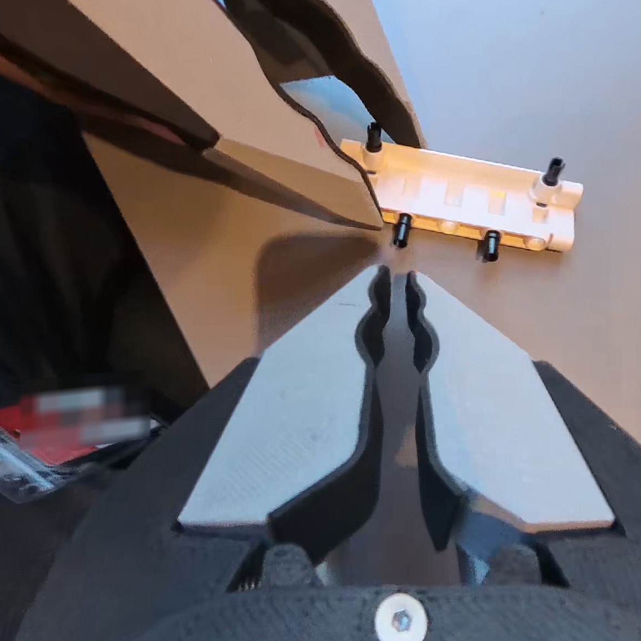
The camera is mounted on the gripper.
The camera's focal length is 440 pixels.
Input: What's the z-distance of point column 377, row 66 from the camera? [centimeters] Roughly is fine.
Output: 13 cm
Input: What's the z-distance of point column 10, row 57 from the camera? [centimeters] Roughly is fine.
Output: 10 cm
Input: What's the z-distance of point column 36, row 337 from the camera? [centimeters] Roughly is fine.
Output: 25 cm
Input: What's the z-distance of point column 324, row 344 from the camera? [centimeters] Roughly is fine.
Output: 10 cm
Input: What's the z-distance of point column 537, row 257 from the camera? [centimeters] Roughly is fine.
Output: 15 cm
